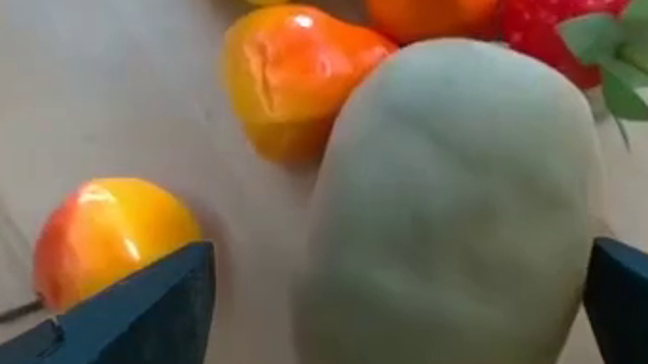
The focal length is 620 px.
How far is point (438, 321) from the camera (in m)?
0.089
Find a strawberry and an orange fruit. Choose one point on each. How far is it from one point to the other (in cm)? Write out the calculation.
Strawberry: pixel (594, 16), depth ≈ 11.1 cm
Orange fruit: pixel (298, 57), depth ≈ 11.6 cm
Offset in the image plane ≈ 5.5 cm
Depth offset = 11.6 - 11.1 = 0.5 cm
Total distance = √(offset in the image plane² + depth offset²) = √(5.5² + 0.5²) = 5.5 cm
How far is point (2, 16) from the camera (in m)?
0.145
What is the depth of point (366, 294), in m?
0.091
